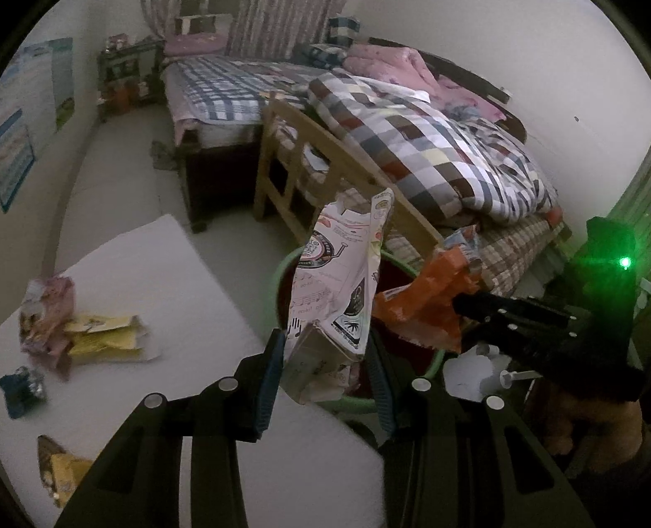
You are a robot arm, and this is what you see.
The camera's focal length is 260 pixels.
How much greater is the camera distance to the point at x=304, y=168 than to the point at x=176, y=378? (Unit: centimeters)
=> 40.9
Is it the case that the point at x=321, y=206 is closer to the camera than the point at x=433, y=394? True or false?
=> False.
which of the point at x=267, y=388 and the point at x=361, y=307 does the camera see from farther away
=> point at x=361, y=307
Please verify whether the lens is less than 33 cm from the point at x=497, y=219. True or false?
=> False.
